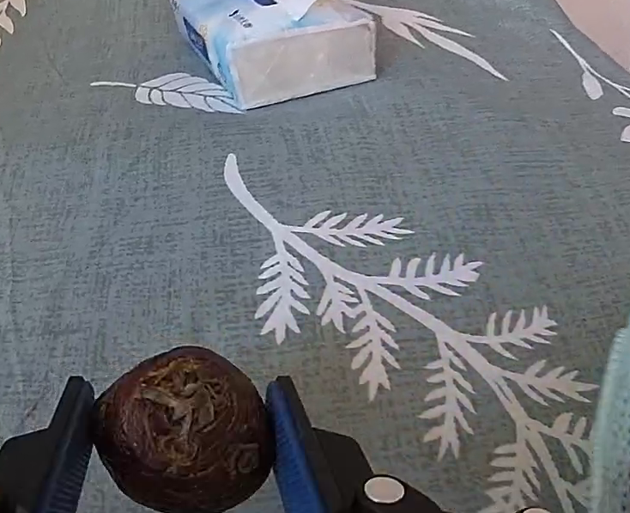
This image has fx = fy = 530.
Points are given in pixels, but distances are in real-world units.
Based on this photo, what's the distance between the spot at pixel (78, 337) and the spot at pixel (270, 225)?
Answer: 94 mm
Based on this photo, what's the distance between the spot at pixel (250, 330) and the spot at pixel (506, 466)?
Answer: 107 mm
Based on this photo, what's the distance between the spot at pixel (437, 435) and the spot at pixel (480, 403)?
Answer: 21 mm
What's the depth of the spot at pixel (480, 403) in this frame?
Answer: 179 mm
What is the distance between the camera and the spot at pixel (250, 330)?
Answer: 195 mm
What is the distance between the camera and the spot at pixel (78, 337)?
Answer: 188 mm
